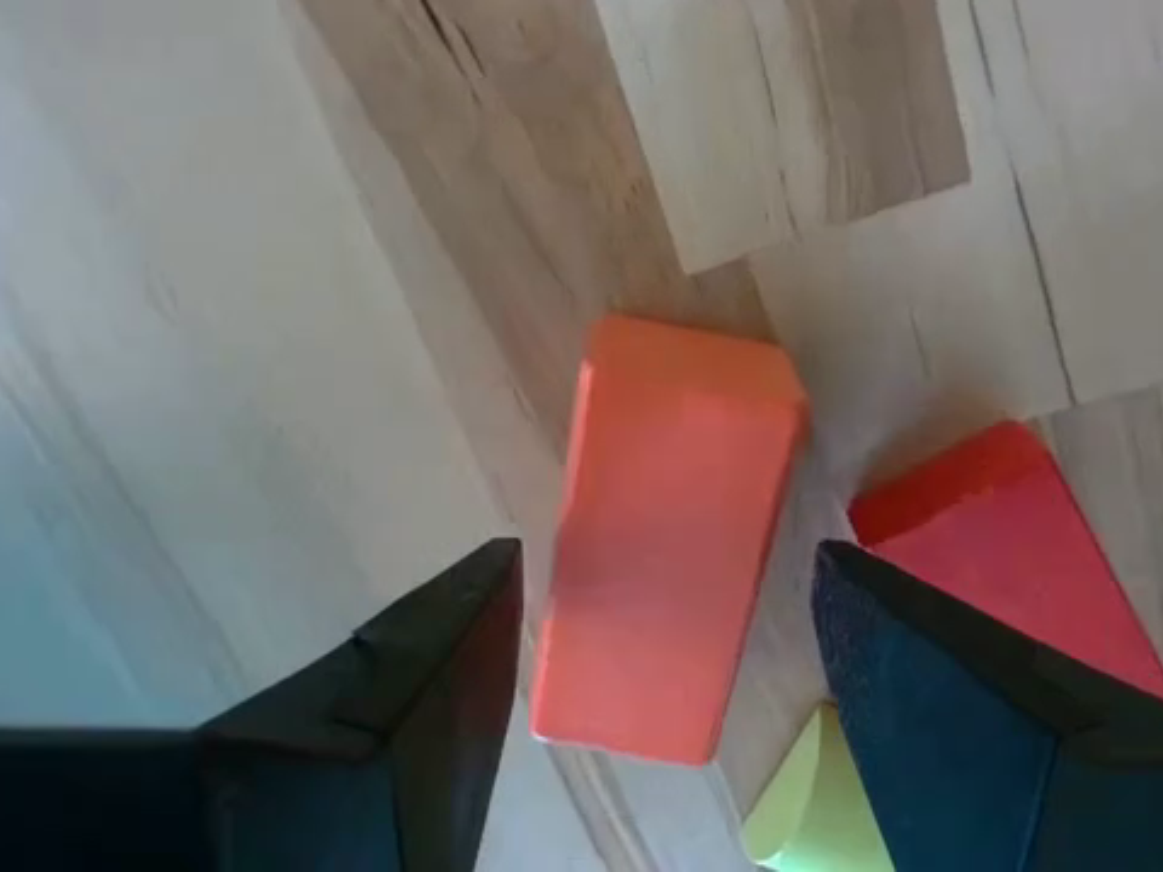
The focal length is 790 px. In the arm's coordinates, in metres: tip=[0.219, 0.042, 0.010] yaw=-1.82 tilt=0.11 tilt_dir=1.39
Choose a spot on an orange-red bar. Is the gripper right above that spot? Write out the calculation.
Orange-red bar: at (665, 570)
Where the gripper would land: (683, 580)
Offset right in the picture ≈ -0.002 m
Offset up in the picture ≈ 0.003 m
Picture right, in the arm's axes = (cos(yaw), sin(yaw)) = (cos(-1.82), sin(-1.82)) = (-0.247, -0.969)
Picture up, in the arm's axes = (-sin(yaw), cos(yaw)) = (0.969, -0.247)
Move = offset right × picture right + offset up × picture up = -0.002 × (-0.247, -0.969) + 0.003 × (0.969, -0.247) = (0.003, 0.001) m
Goal = tip + move = (0.219, 0.042) + (0.003, 0.001) = (0.222, 0.043) m
Distance to move = √(0.003² + 0.001²) = 0.003 m
Lined up (within 0.02 m)? 0.003 < 0.02, so yes
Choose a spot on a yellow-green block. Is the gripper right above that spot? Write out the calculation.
Yellow-green block: at (822, 802)
Where the gripper would land: (683, 580)
Offset right in the picture ≈ 0.027 m
Offset up in the picture ≈ -0.055 m
Picture right, in the arm's axes = (cos(yaw), sin(yaw)) = (cos(-1.82), sin(-1.82)) = (-0.247, -0.969)
Picture up, in the arm's axes = (-sin(yaw), cos(yaw)) = (0.969, -0.247)
Move = offset right × picture right + offset up × picture up = 0.027 × (-0.247, -0.969) + (-0.055) × (0.969, -0.247) = (-0.060, -0.013) m
Goal = tip + move = (0.219, 0.042) + (-0.060, -0.013) = (0.159, 0.029) m
Distance to move = √((-0.060)² + (-0.013)²) = 0.061 m
Lined up (within 0.02 m)? 0.061 ≥ 0.02, so no
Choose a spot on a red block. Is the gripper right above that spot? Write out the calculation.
Red block: at (1013, 563)
Where the gripper would land: (683, 580)
Offset right in the picture ≈ 0.050 m
Offset up in the picture ≈ -0.003 m
Picture right, in the arm's axes = (cos(yaw), sin(yaw)) = (cos(-1.82), sin(-1.82)) = (-0.247, -0.969)
Picture up, in the arm's axes = (-sin(yaw), cos(yaw)) = (0.969, -0.247)
Move = offset right × picture right + offset up × picture up = 0.050 × (-0.247, -0.969) + (-0.003) × (0.969, -0.247) = (-0.015, -0.048) m
Goal = tip + move = (0.219, 0.042) + (-0.015, -0.048) = (0.204, -0.006) m
Distance to move = √((-0.015)² + (-0.048)²) = 0.050 m
Lined up (within 0.02 m)? 0.050 ≥ 0.02, so no
